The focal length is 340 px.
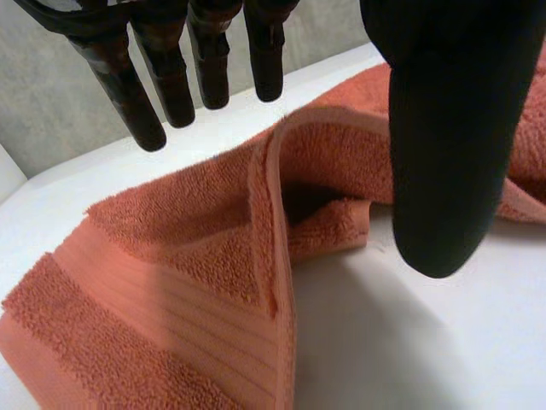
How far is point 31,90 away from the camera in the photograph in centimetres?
57.5

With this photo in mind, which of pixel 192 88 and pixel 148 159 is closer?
pixel 148 159

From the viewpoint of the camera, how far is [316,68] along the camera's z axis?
637mm

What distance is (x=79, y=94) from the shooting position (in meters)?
0.595

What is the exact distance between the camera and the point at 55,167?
0.617 meters

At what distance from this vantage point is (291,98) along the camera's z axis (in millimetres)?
525

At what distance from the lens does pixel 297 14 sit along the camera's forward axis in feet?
2.065

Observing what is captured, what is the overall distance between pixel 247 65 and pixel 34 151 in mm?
430

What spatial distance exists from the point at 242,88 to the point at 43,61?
0.342 meters

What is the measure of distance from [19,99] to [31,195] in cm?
19.4

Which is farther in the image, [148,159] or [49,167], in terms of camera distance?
[49,167]

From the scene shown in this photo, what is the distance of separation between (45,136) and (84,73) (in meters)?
0.138

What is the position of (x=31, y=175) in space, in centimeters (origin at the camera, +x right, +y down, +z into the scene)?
(-45.9, -6.1, 63.0)

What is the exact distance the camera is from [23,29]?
1.763 feet

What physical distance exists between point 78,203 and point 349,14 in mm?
592

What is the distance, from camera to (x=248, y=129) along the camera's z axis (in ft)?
1.505

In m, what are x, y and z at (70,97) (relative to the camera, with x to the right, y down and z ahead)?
(-0.364, -0.197, 0.594)

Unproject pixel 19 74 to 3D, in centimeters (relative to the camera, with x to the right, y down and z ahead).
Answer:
(-43.0, -22.5, 56.1)

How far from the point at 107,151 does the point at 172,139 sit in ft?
0.515

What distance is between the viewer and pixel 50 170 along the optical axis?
0.617 m
